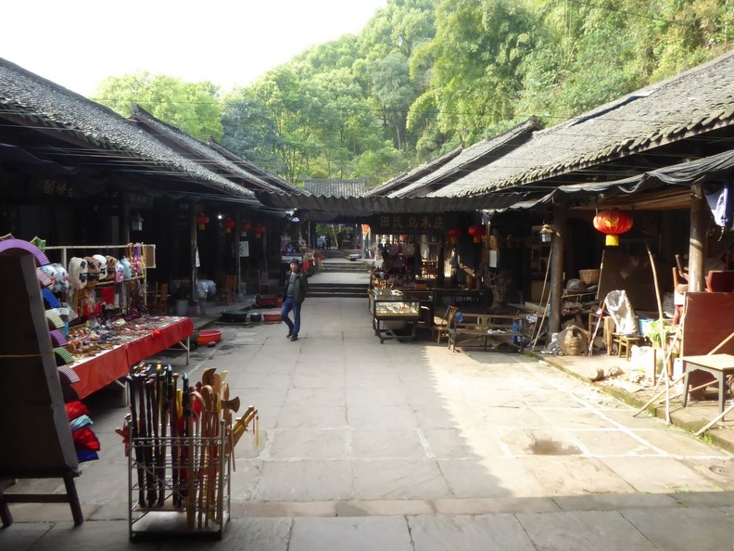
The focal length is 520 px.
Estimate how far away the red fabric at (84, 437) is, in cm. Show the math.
Edges: (73, 440), (98, 440)
True span ≈ 20.7 cm
Apparent span = 98 − 73 = 25 px
Distance from the camera = focal length × true span ÷ apparent span = 520 × 20.7 ÷ 25 = 430.6 cm
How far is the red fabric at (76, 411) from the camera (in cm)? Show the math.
Edges: (67, 416), (87, 408)
True span ≈ 18.8 cm
Apparent span = √((87 − 67)² + (416 − 408)²) = 22 px
Distance from the camera = focal length × true span ÷ apparent span = 520 × 18.8 ÷ 22 = 444.4 cm
